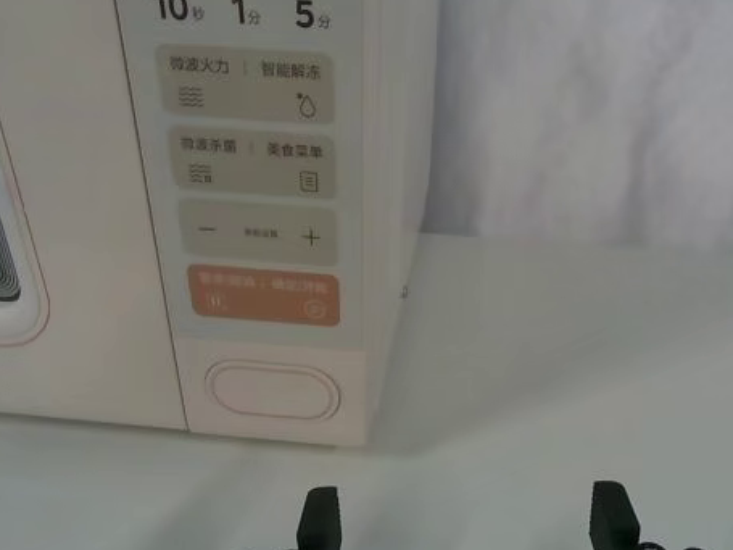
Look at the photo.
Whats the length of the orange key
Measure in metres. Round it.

approximately 0.06 metres

